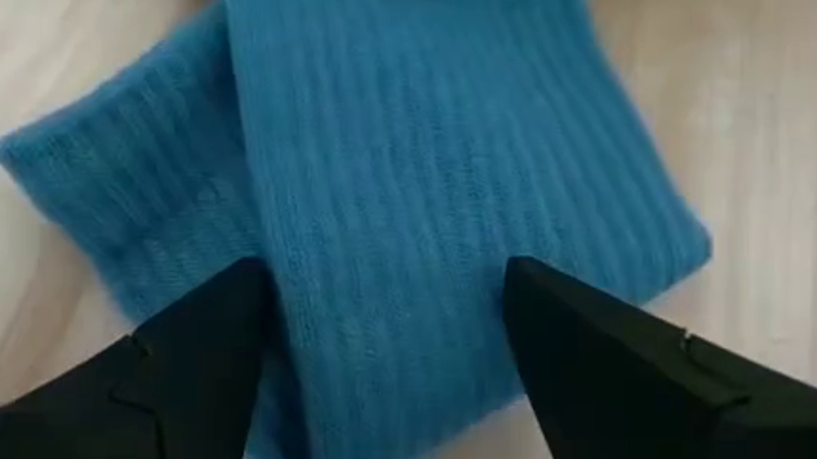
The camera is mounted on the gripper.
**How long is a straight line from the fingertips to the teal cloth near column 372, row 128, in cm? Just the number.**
2.7

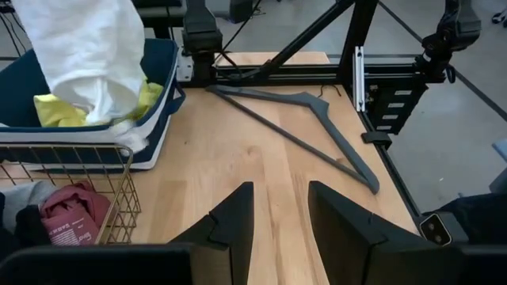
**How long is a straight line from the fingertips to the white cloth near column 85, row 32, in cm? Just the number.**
35.5

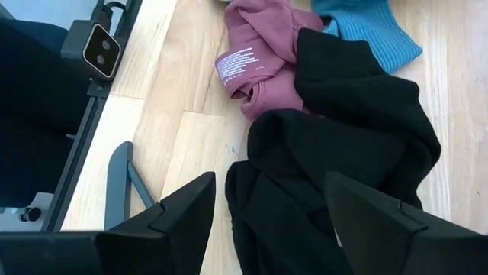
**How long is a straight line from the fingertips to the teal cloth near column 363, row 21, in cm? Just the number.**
24.7

